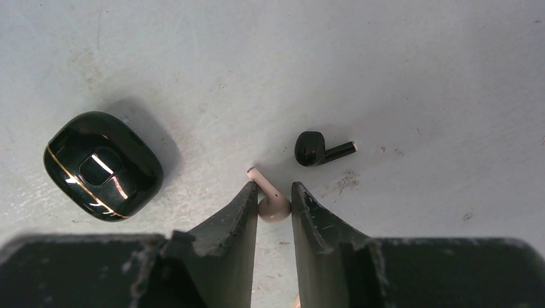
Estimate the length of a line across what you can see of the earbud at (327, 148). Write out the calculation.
Physical size ≈ 3.2 cm
Edge pixels: (294, 148), (357, 148)
Apparent size = 357 − 294 = 63 px
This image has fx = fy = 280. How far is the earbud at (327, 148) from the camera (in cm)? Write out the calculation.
Distance = focal length × physical size ÷ apparent size = 280 × 3.2 ÷ 63 = 14.2 cm
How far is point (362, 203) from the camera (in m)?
0.15
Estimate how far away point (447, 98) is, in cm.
13.7
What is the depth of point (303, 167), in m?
0.15
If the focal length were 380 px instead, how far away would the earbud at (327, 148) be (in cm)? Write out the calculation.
Distance = focal length × physical size ÷ apparent size = 380 × 3.2 ÷ 63 = 19.3 cm
